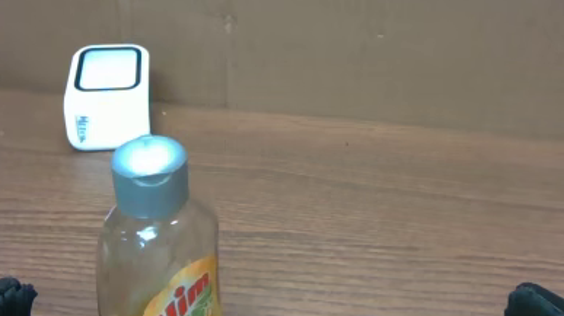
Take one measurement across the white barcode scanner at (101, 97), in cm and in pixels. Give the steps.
Physical span: about 8.8 cm
Edges: (64, 98), (147, 96)
Span in the image = sqrt((147 - 64)^2 + (98 - 96)^2) = 83 px
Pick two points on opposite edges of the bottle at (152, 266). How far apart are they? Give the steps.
Physical span: about 5.2 cm
Edges: (97, 269), (216, 264)
Span in the image = sqrt((216 - 97)^2 + (269 - 264)^2) = 119 px
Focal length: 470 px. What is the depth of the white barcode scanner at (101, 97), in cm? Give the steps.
Depth = focal length * physical span / span in the image = 470 * 8.8 / 83 = 49.8 cm
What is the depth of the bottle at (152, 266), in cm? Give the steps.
Depth = focal length * physical span / span in the image = 470 * 5.2 / 119 = 20.5 cm
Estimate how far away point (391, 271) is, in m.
0.37
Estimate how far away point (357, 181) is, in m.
0.49
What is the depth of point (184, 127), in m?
0.59
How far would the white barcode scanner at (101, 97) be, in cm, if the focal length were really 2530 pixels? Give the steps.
Depth = focal length * physical span / span in the image = 2530 * 8.8 / 83 = 268.2 cm
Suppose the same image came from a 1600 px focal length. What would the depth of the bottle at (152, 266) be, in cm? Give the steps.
Depth = focal length * physical span / span in the image = 1600 * 5.2 / 119 = 69.9 cm
